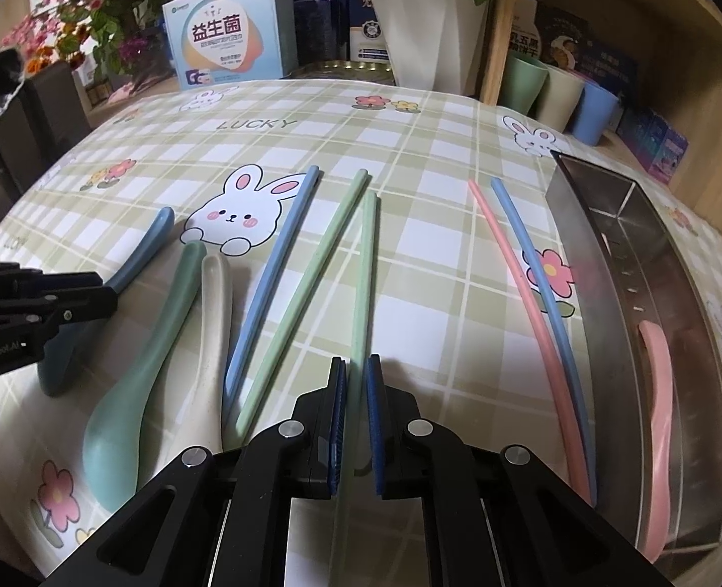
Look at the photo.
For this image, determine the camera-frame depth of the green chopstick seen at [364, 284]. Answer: 16 centimetres
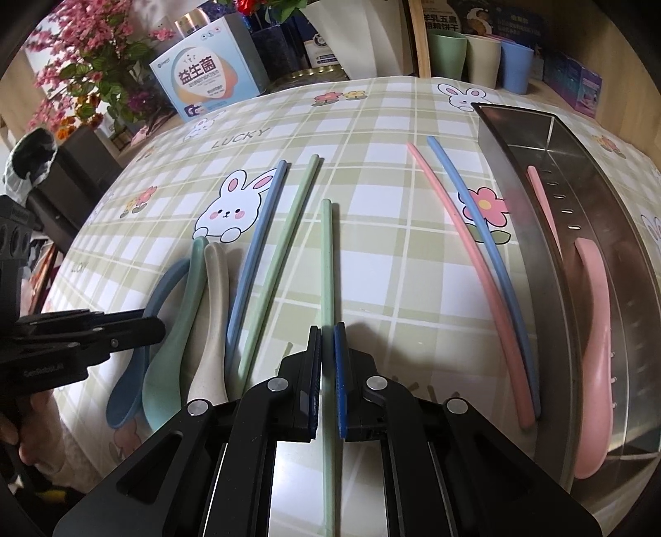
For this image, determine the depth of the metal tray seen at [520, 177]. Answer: 11 centimetres
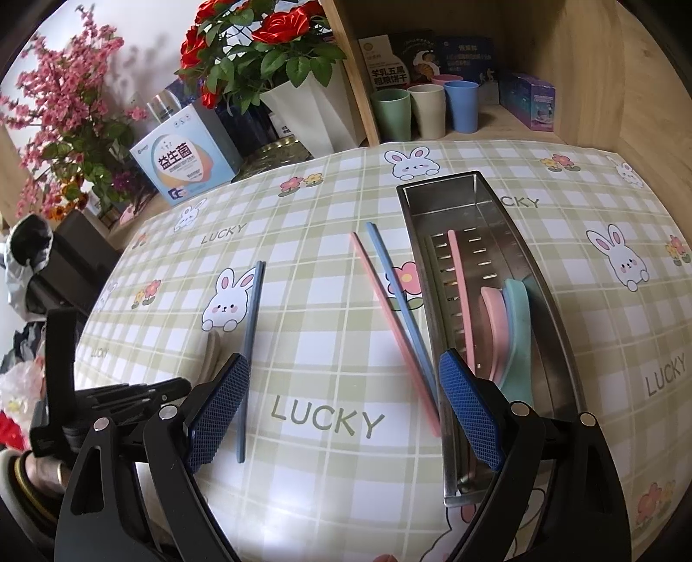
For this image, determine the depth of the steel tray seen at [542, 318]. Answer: 15 centimetres
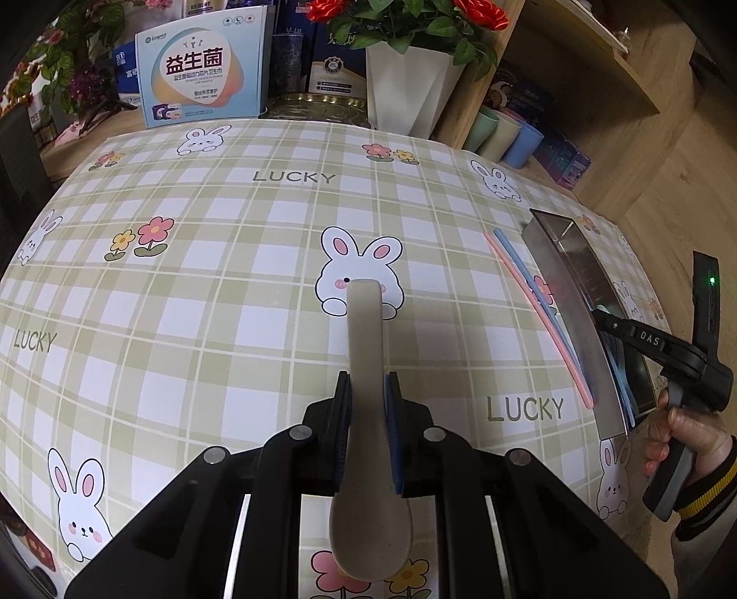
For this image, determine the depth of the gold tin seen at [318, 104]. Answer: 49 centimetres
